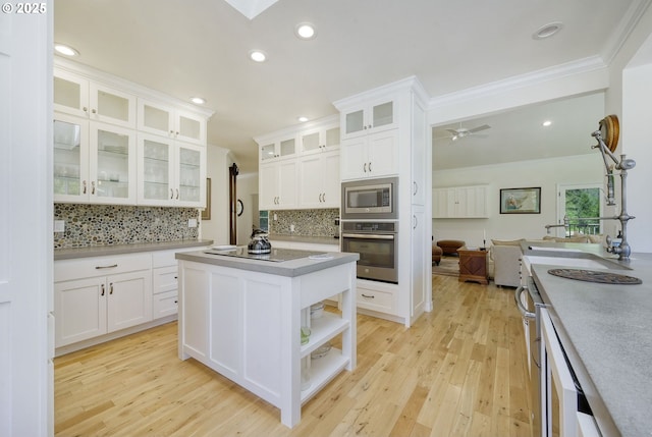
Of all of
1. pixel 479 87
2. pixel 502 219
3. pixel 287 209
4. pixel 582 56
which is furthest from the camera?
pixel 502 219

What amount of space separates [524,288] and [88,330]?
3249mm

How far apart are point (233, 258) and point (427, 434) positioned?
1.50 meters

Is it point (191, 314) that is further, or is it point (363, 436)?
point (191, 314)

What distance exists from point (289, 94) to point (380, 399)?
9.84 ft

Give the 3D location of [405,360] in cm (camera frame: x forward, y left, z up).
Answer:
(213, -66, -116)

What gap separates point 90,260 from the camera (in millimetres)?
2270

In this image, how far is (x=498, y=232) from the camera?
277 inches

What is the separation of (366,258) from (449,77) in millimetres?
2101

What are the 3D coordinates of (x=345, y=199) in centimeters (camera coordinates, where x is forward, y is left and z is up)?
(321, -25, 24)

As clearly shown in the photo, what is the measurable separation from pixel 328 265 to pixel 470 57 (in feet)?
7.26

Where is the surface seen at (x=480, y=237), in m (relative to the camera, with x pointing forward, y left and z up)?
(7.36, -4.38, -0.55)

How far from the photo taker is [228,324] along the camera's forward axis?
1.73 meters

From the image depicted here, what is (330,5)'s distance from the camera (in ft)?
5.65

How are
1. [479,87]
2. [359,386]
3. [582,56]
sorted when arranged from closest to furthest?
1. [359,386]
2. [582,56]
3. [479,87]

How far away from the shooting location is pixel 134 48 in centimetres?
216

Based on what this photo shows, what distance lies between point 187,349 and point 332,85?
2825 mm

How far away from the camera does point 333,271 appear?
176 centimetres

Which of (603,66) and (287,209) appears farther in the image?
(287,209)

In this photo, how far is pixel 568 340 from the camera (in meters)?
0.65

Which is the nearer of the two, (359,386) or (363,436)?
(363,436)

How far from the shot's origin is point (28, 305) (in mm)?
684

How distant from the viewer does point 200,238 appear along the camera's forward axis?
3.64 metres
